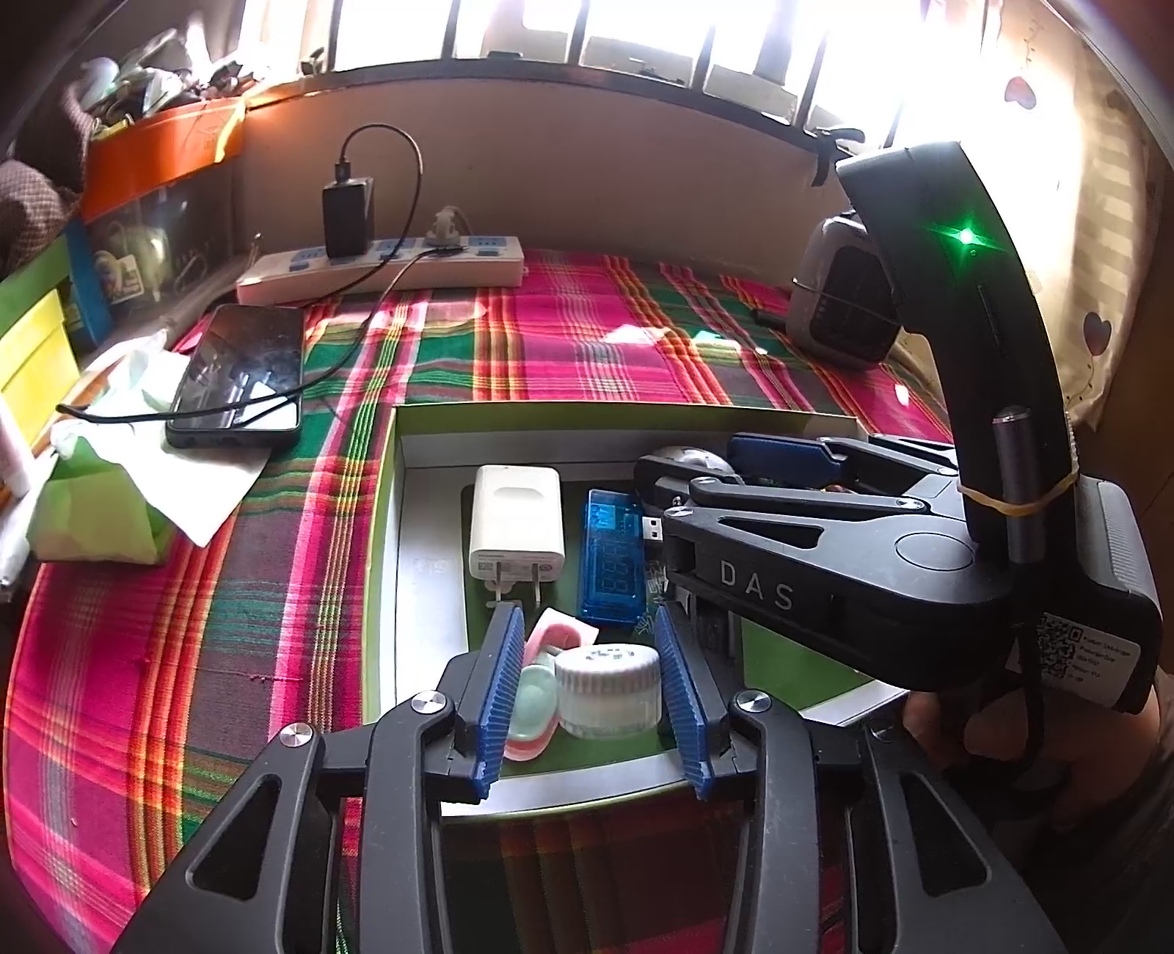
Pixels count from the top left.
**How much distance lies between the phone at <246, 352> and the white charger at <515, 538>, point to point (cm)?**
about 21.2 centimetres

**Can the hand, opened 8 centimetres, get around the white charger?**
yep

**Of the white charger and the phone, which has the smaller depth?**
the white charger

